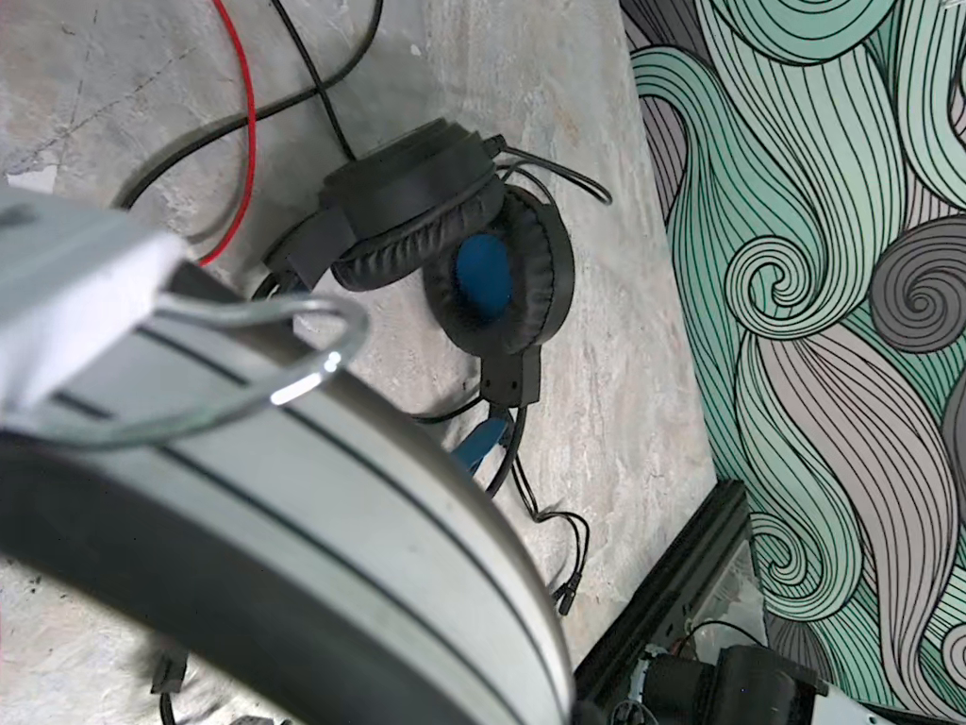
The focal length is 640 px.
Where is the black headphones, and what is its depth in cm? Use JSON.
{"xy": [424, 207], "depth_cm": 30.8}
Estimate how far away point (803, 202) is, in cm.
68.7
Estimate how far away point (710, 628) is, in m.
0.700
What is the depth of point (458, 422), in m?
0.437
